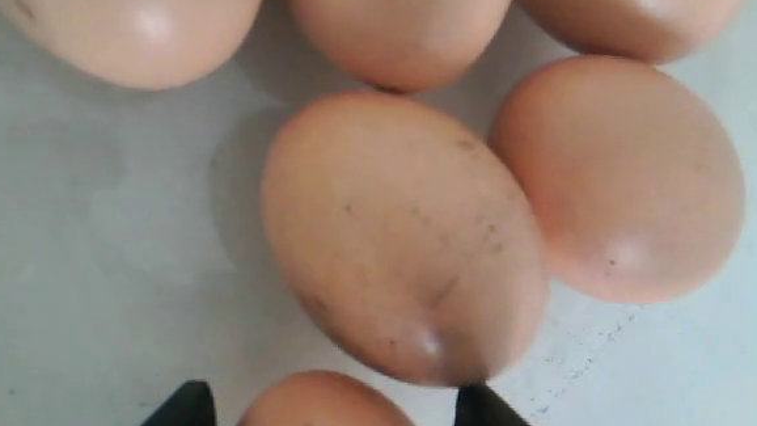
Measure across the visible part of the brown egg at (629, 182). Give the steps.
True span ≈ 4.8 cm
Edge pixels: (570, 59), (683, 293)
Apparent span = √((683 - 570)² + (293 - 59)²) = 260 px
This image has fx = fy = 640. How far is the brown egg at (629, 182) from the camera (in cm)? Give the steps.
Distance = focal length × true span / apparent span = 640 × 4.8 / 260 = 11.8 cm
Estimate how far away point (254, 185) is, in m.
0.131
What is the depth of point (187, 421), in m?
0.098
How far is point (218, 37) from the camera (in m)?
0.092
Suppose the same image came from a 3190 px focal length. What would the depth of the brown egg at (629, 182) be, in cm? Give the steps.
Distance = focal length × true span / apparent span = 3190 × 4.8 / 260 = 58.9 cm
